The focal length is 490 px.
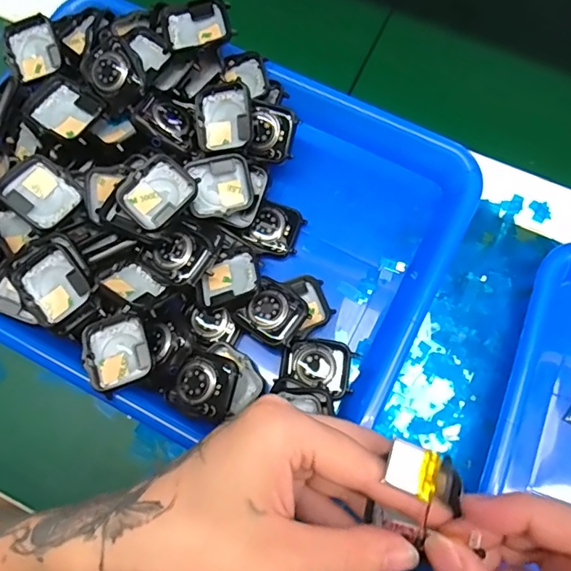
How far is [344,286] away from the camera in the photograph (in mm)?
327

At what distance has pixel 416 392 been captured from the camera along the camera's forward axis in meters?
0.308

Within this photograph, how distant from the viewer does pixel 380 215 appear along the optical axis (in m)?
0.340

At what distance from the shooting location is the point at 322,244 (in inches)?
13.23

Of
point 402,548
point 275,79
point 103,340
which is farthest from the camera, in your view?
point 275,79

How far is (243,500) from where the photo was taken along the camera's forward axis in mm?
185

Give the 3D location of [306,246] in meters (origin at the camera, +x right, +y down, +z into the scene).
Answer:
(0.014, -0.026, 0.335)

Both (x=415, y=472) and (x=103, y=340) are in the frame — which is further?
(x=103, y=340)

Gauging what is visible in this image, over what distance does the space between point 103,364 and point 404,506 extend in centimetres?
18.7

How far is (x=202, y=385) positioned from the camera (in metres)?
0.284

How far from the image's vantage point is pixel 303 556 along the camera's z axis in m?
0.184

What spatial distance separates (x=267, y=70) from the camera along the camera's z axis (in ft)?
1.113

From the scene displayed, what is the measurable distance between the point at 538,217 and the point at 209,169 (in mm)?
228

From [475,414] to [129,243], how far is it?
0.242 meters

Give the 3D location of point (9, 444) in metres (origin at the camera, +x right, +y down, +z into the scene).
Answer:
(-0.180, 0.104, 0.320)

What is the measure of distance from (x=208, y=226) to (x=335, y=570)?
215 millimetres

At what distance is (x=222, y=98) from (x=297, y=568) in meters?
0.270

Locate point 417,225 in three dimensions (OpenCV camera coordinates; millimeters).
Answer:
(90, -41, 335)

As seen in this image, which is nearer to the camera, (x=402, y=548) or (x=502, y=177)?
(x=402, y=548)

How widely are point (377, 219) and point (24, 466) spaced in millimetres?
284

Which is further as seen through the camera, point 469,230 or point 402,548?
point 469,230

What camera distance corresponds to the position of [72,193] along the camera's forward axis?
0.306 meters

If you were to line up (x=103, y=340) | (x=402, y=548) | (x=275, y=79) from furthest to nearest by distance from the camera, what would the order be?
(x=275, y=79), (x=103, y=340), (x=402, y=548)
